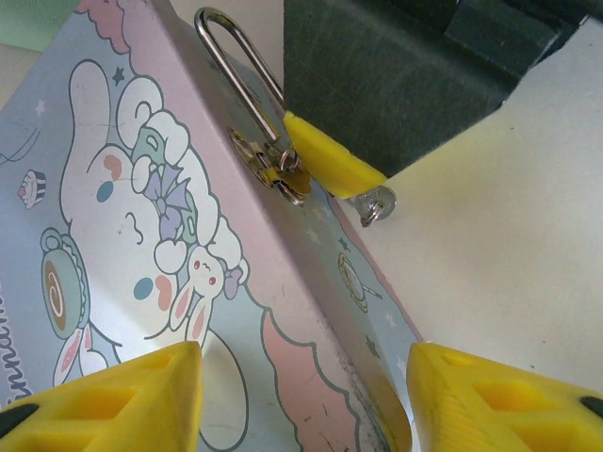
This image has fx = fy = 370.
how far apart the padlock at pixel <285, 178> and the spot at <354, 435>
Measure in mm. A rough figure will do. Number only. 66
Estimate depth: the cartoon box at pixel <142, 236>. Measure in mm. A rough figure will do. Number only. 103
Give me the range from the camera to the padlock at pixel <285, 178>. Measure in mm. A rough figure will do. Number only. 105
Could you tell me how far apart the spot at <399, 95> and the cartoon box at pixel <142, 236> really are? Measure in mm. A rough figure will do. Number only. 76
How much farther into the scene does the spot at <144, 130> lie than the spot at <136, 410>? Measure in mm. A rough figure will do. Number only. 40
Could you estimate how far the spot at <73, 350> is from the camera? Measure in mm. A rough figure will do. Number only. 114
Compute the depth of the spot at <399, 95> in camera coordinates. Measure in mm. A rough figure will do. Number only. 75
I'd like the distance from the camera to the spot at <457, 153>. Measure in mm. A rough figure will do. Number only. 137
